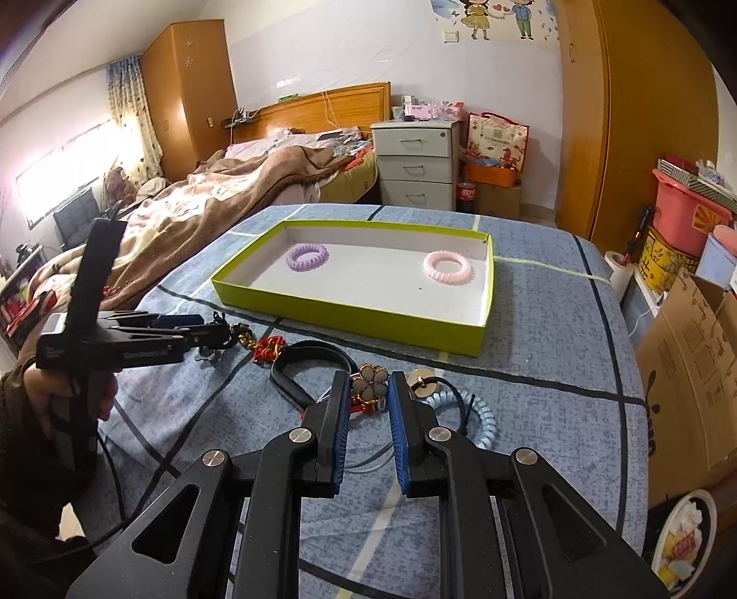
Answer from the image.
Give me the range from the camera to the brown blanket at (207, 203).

80.7 cm

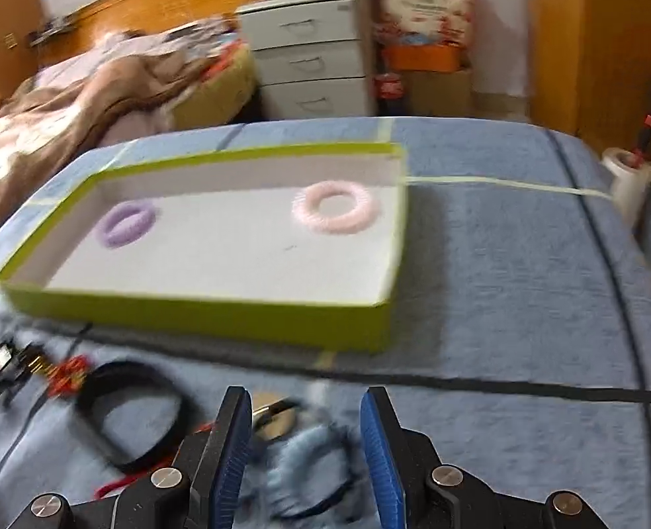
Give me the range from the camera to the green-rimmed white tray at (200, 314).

18.6 cm

